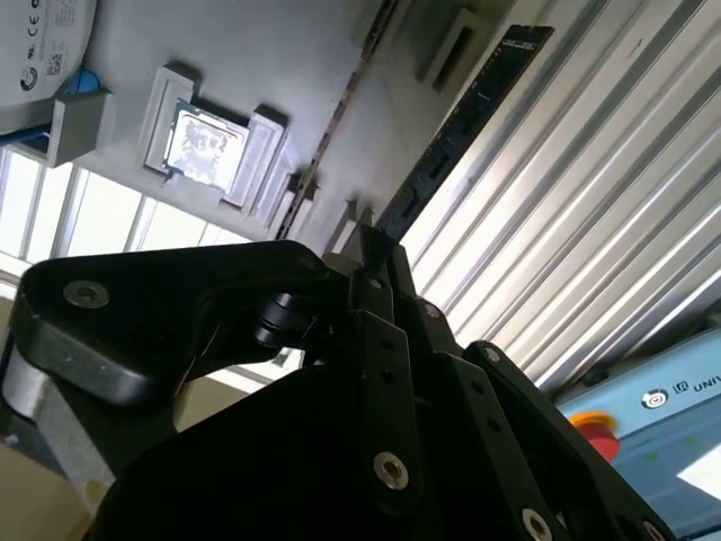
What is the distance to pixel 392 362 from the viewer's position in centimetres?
8.6

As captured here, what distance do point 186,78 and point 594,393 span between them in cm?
31.7

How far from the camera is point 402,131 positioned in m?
0.238

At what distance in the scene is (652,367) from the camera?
0.291 metres

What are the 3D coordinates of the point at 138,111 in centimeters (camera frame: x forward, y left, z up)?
(22.9, 11.5, 8.2)

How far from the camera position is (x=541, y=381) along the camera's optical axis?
33.3cm

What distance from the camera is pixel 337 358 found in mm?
93

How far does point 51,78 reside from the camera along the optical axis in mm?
194

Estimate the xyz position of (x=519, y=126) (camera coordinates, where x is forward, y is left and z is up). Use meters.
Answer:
(0.243, -0.088, 0.078)

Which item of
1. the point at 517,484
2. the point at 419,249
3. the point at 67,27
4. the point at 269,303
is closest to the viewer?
the point at 517,484

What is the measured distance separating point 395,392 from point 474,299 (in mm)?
232

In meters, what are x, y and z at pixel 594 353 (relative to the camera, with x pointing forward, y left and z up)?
(0.322, -0.170, -0.061)

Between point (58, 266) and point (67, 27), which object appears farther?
point (67, 27)

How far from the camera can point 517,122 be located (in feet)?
0.794

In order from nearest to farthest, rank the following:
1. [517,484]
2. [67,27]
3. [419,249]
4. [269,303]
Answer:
[517,484], [269,303], [67,27], [419,249]

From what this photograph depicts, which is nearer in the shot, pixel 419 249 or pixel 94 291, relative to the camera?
pixel 94 291

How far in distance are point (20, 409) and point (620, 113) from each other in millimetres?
280

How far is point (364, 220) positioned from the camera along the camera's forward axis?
0.252 m

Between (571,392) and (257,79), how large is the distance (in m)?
0.298

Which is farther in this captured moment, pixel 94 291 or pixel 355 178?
pixel 355 178

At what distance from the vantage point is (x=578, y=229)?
0.897 ft

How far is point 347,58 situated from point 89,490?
0.211m

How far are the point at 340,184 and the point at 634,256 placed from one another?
19.4 cm
